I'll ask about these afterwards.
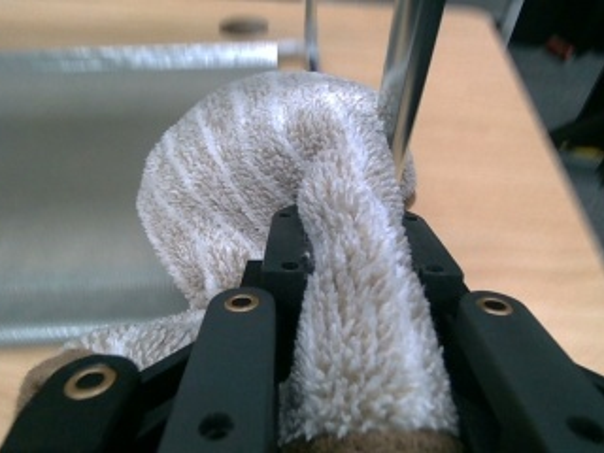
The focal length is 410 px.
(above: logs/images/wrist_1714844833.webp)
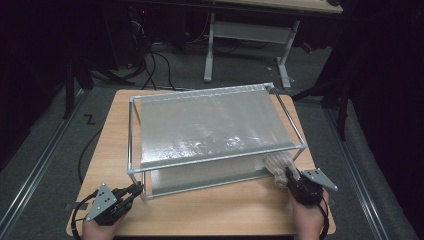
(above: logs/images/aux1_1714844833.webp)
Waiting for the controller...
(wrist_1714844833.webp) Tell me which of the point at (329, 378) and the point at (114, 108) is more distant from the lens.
the point at (114, 108)
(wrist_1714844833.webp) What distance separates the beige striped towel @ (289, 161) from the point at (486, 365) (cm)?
7.8 cm
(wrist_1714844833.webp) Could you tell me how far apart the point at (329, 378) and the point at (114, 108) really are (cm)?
29.9 cm
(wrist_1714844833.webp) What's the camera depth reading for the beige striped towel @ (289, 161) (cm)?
12.0 cm
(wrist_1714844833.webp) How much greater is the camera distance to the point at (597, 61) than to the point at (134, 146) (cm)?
147.1 cm
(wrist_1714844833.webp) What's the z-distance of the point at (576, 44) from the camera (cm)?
176.1 cm
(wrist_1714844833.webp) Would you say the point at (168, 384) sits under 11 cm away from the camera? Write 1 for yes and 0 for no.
1
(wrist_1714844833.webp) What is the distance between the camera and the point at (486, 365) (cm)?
6.0 cm
